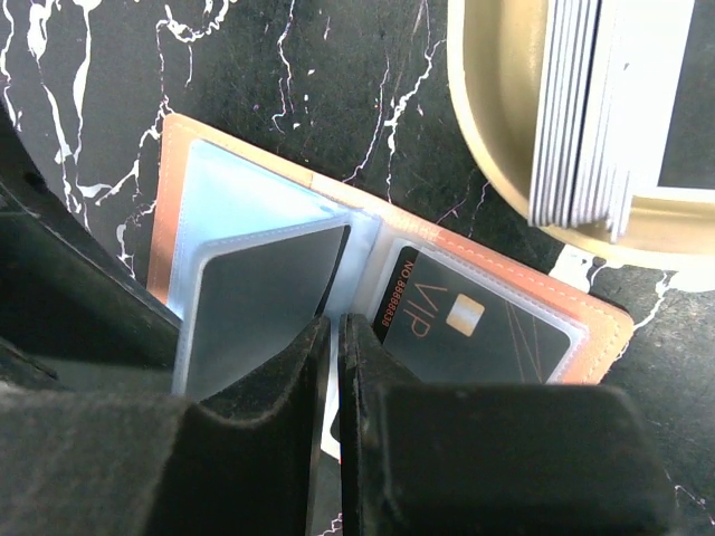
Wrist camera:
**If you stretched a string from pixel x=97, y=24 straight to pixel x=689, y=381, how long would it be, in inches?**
Roughly 8.9 in.

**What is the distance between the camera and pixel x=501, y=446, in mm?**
Roughly 32 mm from the viewpoint.

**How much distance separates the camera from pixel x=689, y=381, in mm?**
That's 116 mm.

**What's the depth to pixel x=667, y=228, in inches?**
Maybe 3.3 in.

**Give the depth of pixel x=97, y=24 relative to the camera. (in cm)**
16.2 cm from the camera.

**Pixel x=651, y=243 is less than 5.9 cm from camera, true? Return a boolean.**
false

